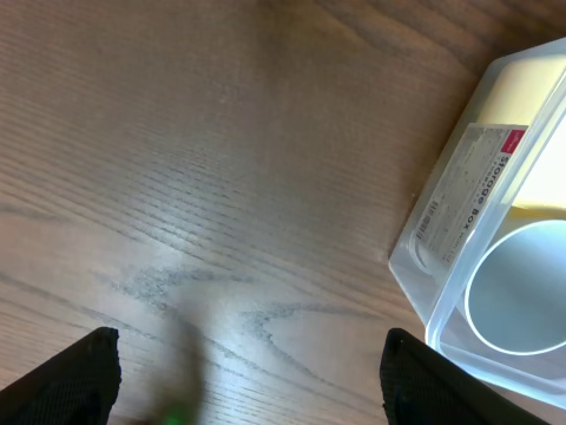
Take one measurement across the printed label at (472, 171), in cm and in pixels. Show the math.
Real size ≈ 7.8 cm
Edge pixels: (430, 251), (498, 125)
Apparent size = √((498 - 430)² + (251 - 125)²) = 143 px
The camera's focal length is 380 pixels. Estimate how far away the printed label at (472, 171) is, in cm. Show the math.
Depth = focal length · real size / apparent size = 380 · 7.8 / 143 = 20.7 cm
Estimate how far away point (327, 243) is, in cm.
28.5
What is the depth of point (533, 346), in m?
0.208
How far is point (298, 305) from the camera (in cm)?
29.9
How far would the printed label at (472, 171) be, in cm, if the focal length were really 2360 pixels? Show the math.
Depth = focal length · real size / apparent size = 2360 · 7.8 / 143 = 128.7 cm
